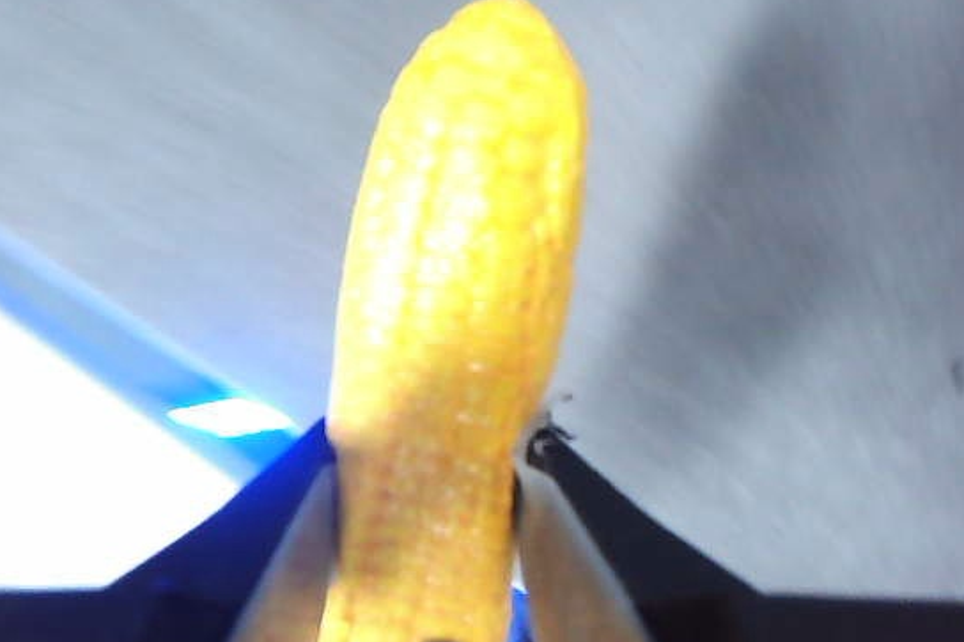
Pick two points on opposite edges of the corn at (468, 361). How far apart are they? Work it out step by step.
Actual span: about 3.2 cm
Edge pixels: (335, 342), (550, 373)
Apparent span = sqrt((550 - 335)^2 + (373 - 342)^2) = 217 px
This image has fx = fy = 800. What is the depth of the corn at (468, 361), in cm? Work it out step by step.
Distance from the camera = focal length * actual span / apparent span = 800 * 3.2 / 217 = 11.8 cm
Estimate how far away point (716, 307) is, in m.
0.246
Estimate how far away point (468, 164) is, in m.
0.106
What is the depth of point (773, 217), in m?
0.239
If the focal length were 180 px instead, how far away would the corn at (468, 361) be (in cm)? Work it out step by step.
Distance from the camera = focal length * actual span / apparent span = 180 * 3.2 / 217 = 2.7 cm
